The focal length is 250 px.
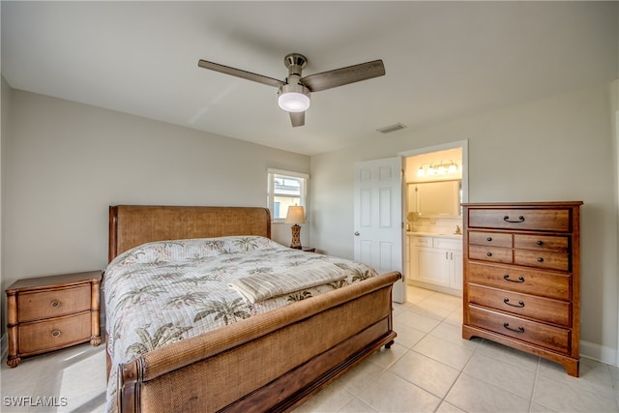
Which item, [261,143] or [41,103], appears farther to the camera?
[261,143]

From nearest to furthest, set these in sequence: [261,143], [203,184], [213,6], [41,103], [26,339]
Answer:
1. [213,6]
2. [26,339]
3. [41,103]
4. [203,184]
5. [261,143]

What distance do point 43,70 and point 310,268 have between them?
110 inches

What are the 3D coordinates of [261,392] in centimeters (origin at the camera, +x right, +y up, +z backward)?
(-28, -108, -144)

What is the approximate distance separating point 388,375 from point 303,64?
255 cm

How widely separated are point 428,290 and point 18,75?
18.2 feet

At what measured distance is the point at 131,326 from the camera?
1.22 meters

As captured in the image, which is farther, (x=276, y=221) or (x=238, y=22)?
(x=276, y=221)

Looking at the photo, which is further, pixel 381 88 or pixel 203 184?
pixel 203 184

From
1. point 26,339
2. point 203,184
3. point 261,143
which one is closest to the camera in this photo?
point 26,339

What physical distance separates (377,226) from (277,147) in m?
2.22

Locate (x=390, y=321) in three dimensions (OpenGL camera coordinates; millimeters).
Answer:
(788, -1123, -2418)

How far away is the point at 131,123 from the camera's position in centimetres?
300

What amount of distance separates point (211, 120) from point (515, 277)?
3738mm

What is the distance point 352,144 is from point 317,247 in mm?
2054

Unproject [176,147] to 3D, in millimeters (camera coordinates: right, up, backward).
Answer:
(-1794, 796, -3342)

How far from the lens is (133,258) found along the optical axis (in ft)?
8.23

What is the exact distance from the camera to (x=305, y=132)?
3.64 meters

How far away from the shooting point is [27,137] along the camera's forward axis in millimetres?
2434

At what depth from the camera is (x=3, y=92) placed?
2.17 m

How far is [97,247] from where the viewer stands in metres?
2.77

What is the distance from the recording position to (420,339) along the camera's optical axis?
101 inches

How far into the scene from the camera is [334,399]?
1737mm
